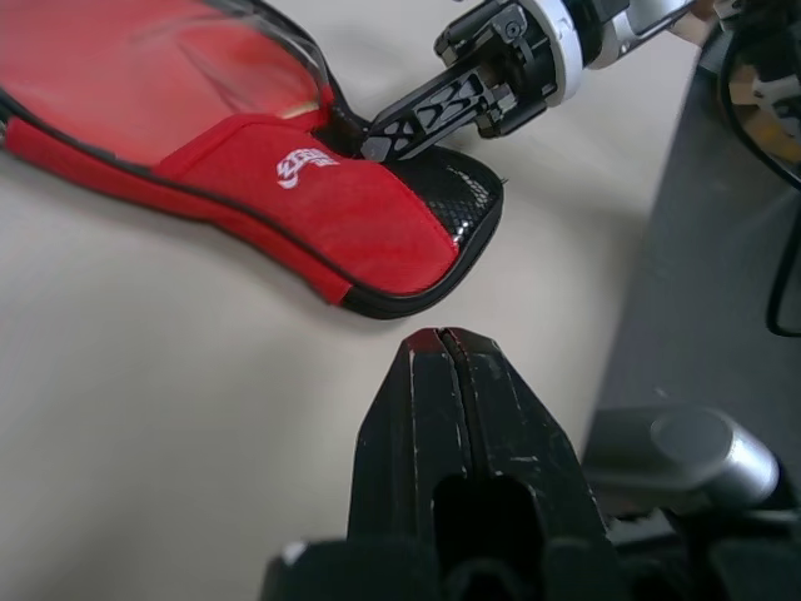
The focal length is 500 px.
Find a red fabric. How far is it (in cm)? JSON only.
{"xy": [348, 207], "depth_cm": 22.3}
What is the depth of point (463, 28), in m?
0.223
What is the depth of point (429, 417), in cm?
6.5
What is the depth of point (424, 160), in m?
0.261
